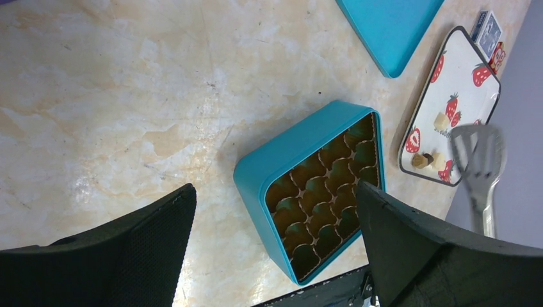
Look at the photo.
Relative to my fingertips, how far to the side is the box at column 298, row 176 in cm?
2.5 centimetres right

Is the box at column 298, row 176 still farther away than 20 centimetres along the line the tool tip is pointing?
No

